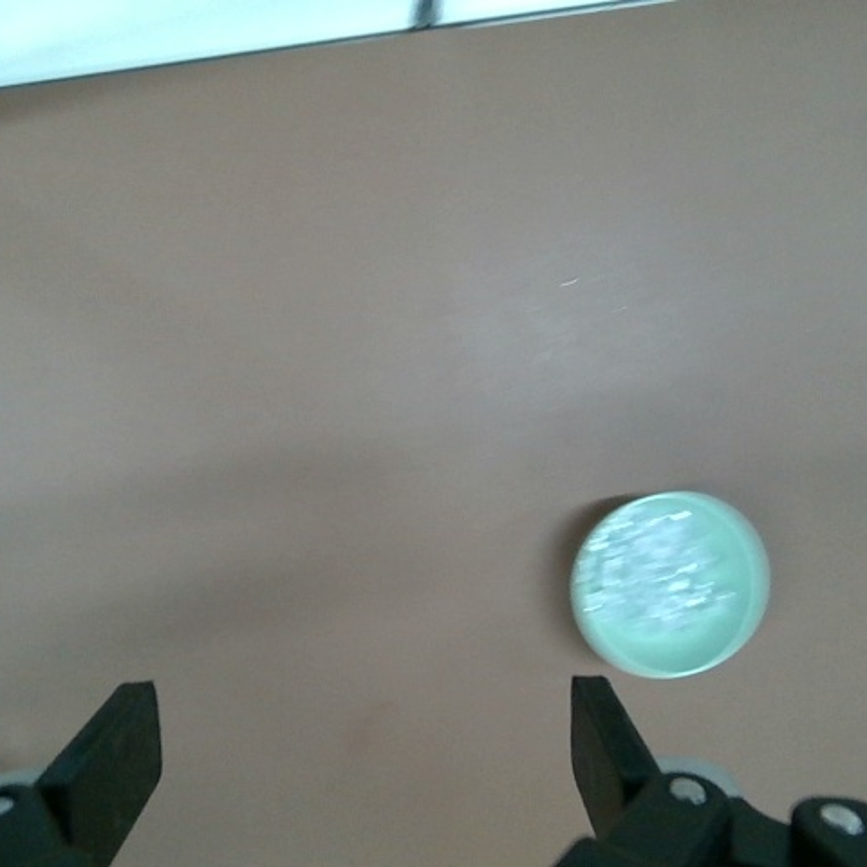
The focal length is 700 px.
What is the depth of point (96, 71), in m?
0.52
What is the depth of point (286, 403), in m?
0.54
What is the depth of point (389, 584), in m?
0.55
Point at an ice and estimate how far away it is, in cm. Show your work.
Pixel: (665, 575)
Opposite edges: (594, 565), (715, 574)
Apparent span = √((715 − 594)² + (574 − 565)²) = 121 px
True span ≈ 9.5 cm
Depth = focal length × true span / apparent span = 700 × 9.5 / 121 = 55.0 cm
